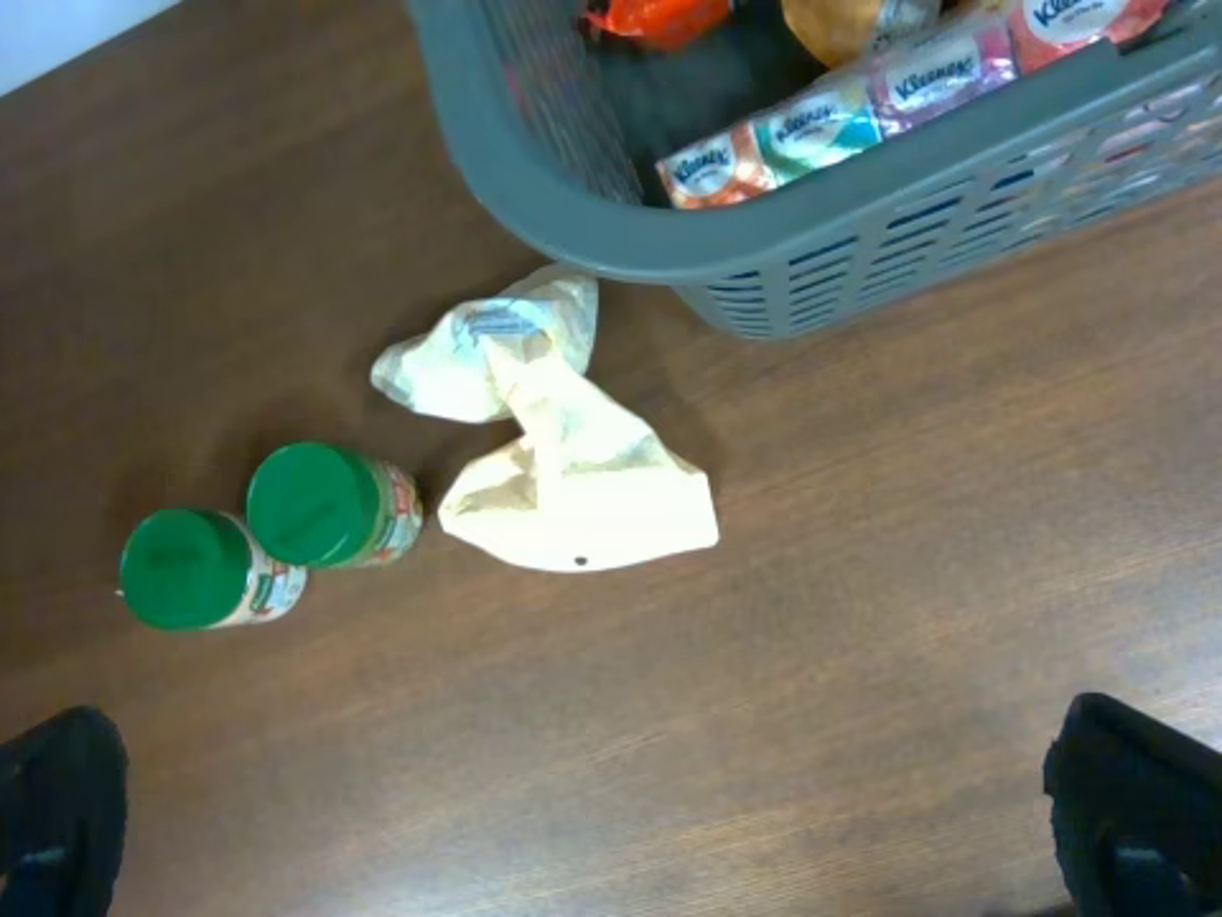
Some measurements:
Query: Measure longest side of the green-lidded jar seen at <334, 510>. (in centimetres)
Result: 9.2cm
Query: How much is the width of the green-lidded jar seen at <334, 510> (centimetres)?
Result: 6.3cm
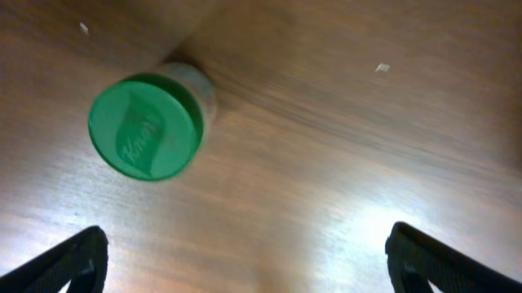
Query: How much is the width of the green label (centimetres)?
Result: 2.5cm
